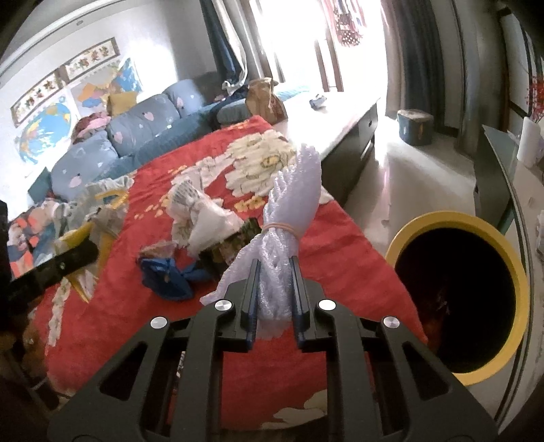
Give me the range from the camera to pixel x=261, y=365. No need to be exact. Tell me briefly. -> 14 cm from the camera.
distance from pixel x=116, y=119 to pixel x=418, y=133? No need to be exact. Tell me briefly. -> 320 cm or so.
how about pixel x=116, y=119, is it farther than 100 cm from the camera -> Yep.
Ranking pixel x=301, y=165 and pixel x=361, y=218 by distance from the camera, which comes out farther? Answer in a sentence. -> It would be pixel x=361, y=218.
